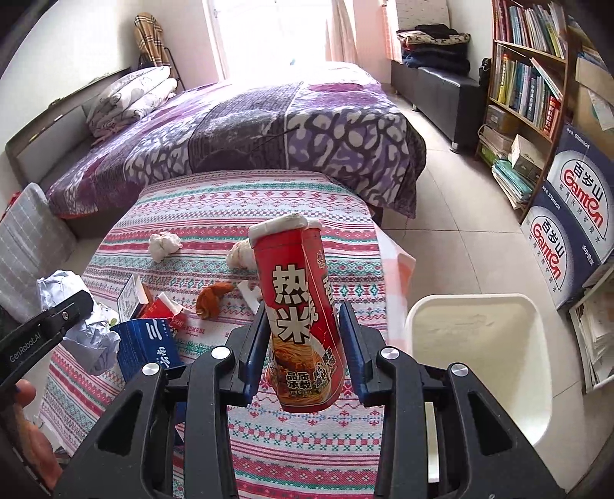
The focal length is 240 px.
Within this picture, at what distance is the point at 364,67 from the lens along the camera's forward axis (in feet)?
5.756

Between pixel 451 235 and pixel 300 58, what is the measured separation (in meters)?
2.333

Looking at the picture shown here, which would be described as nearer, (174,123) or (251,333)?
(251,333)

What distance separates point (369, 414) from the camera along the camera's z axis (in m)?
0.184

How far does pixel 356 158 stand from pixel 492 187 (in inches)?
30.96

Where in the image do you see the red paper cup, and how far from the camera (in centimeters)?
(297, 311), 9.2 centimeters

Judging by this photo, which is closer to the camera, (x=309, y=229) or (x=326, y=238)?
(x=309, y=229)

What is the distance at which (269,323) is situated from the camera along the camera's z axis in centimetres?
10.0

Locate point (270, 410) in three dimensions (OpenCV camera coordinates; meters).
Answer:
(-0.037, 0.161, 0.197)

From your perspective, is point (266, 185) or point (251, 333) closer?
point (251, 333)

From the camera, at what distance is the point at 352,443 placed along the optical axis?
0.166 meters

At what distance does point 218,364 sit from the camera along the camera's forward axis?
0.069m

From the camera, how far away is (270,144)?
488mm

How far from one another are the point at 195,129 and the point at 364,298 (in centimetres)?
59.0

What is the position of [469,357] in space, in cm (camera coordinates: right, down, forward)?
(31.1, 20.5, 34.2)

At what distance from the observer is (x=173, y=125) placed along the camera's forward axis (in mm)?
617

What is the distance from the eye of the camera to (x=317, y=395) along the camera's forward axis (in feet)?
0.296

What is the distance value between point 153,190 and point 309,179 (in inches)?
16.28

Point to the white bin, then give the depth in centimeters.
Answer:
(480, 365), 32.3 centimeters
